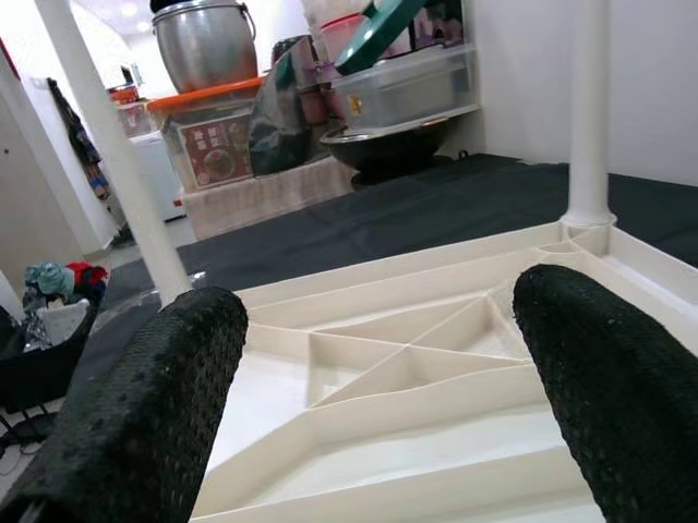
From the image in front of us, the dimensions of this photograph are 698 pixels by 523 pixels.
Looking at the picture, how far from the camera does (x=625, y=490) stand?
0.067 m

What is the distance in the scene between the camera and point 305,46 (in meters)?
1.364

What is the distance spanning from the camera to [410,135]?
104.3 centimetres

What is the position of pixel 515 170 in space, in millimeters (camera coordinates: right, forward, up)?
(306, 843, 173)

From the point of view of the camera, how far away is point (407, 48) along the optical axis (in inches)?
47.90

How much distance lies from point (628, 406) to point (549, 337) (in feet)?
0.074

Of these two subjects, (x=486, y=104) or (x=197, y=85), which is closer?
(x=486, y=104)

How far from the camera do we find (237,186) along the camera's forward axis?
53.10 inches

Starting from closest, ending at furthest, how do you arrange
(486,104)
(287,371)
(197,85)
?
1. (287,371)
2. (486,104)
3. (197,85)

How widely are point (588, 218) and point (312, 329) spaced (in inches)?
12.93

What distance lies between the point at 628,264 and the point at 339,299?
0.295m

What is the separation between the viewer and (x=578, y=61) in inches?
18.12

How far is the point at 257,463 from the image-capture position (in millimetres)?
287

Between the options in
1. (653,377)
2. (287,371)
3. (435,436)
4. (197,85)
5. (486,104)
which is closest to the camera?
(653,377)

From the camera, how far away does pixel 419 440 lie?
29.3cm

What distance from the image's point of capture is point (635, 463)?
2.56 inches

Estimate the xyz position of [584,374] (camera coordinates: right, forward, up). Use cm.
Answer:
(4.0, 7.6, -1.9)

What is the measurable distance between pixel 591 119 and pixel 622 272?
162 millimetres

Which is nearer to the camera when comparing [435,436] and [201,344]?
[201,344]

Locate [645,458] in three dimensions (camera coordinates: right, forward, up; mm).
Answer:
(41, 63, -28)

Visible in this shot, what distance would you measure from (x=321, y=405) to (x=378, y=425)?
0.042 metres

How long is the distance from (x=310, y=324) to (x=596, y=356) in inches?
16.07
